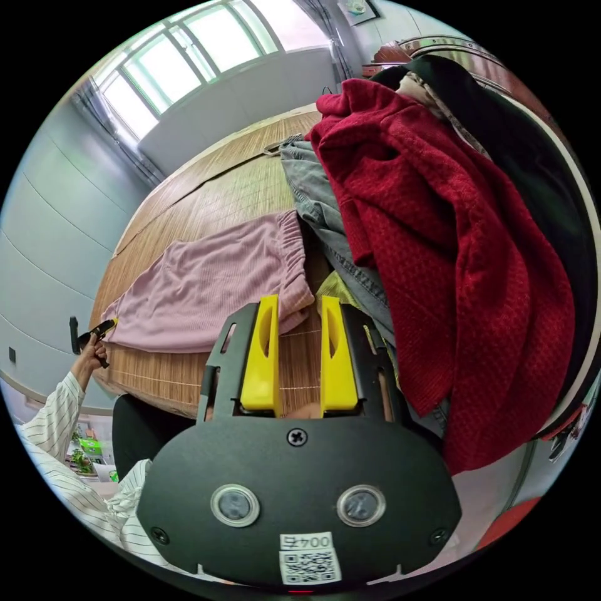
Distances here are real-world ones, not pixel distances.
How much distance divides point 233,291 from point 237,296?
0.017m

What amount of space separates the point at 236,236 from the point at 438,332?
45.2 centimetres

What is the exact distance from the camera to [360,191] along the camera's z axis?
18.4 centimetres

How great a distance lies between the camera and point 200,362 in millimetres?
334

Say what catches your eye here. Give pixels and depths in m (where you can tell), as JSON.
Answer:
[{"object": "pants", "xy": [219, 282], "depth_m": 0.383}, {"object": "black garment", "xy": [538, 163]}, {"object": "striped sleeve", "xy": [56, 426]}, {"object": "red knit", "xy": [438, 250], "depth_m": 0.144}]

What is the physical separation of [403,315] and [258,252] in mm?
309

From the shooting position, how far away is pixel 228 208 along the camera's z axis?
1.741ft

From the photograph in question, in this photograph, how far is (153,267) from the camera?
18.91 inches

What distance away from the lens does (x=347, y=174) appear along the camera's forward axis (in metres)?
0.196

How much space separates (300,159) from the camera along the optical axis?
0.326 m

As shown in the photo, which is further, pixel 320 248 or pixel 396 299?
pixel 320 248

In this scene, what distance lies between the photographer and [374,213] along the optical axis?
0.183m

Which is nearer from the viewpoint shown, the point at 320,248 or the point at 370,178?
the point at 370,178

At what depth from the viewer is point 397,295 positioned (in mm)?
175

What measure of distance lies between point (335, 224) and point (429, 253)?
0.151 m

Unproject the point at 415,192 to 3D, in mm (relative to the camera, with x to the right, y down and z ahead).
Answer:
(116, -116, 135)

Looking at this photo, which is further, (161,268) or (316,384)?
(161,268)

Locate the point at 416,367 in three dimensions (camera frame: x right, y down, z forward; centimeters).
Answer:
(13.4, 7.2, 17.1)
